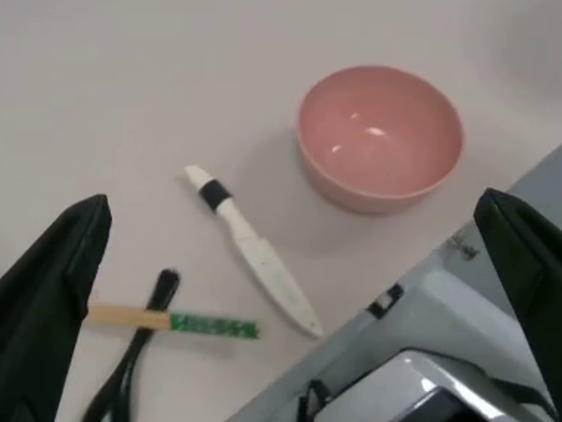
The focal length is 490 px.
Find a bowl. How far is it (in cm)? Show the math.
Location: (378, 135)
Opposite edges: (337, 71), (418, 194)
Span in the image = sqrt((418 - 337)**2 + (194 - 71)**2) = 147 px
Actual span ~ 14.2 cm
Depth = focal length * actual span / span in the image = 490 * 14.2 / 147 = 47.3 cm
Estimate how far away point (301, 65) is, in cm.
56.3
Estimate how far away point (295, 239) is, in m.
0.457
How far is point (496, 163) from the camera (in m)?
0.499
